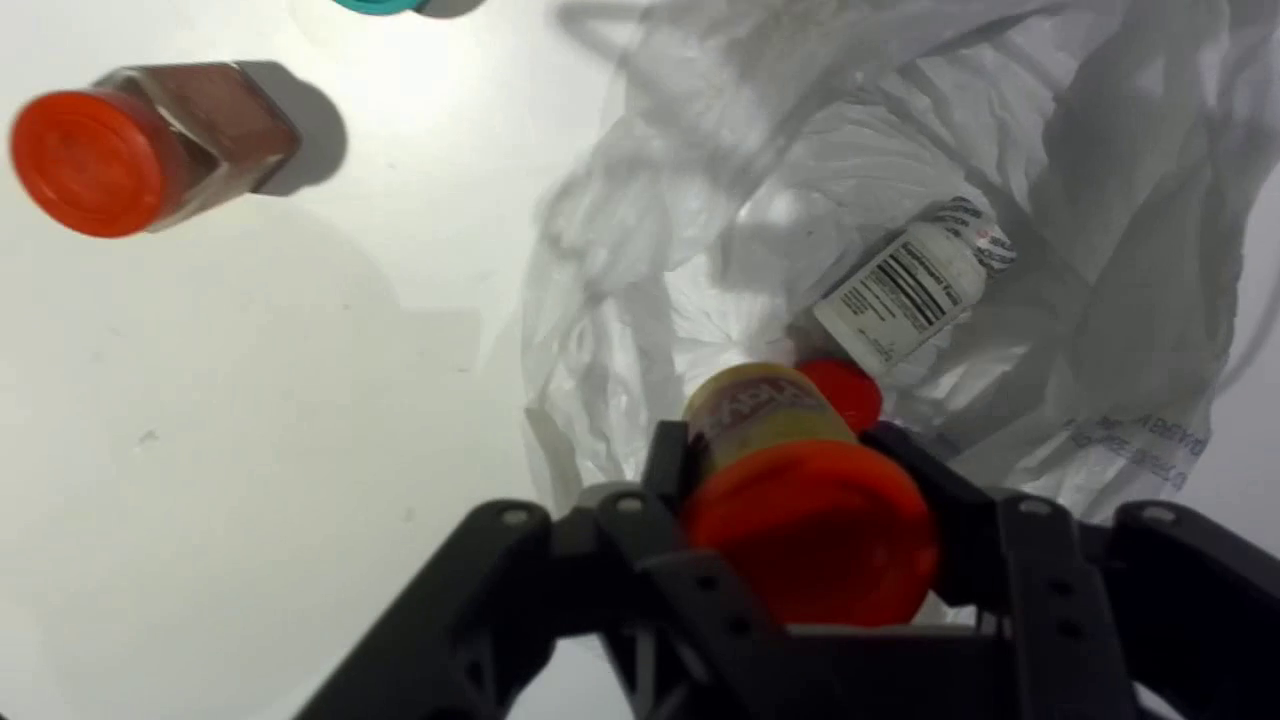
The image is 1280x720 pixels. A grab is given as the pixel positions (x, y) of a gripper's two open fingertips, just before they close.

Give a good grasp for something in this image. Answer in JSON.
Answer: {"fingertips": [[868, 198], [963, 325]]}

